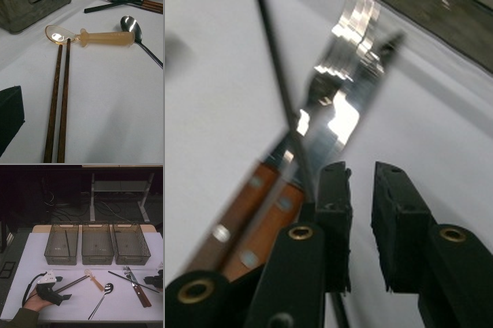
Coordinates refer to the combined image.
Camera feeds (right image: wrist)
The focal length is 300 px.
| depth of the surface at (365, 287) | 12.3 centimeters |
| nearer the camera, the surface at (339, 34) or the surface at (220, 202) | the surface at (220, 202) |
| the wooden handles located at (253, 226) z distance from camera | 12.9 centimeters |
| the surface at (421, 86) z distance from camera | 15.8 centimeters |
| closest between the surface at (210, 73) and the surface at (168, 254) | the surface at (168, 254) |
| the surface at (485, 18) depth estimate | 13.6 centimeters |
